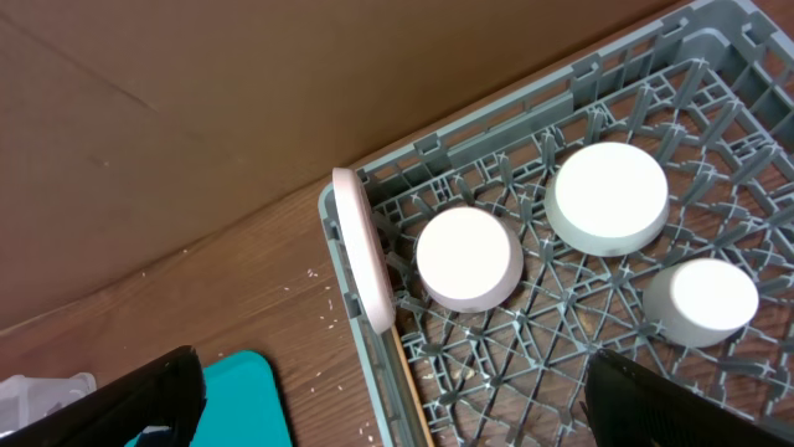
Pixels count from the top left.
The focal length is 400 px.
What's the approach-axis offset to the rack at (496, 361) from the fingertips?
10.8 in

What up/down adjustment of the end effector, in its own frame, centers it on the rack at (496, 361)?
10.2 in down

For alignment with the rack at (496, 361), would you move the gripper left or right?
Right

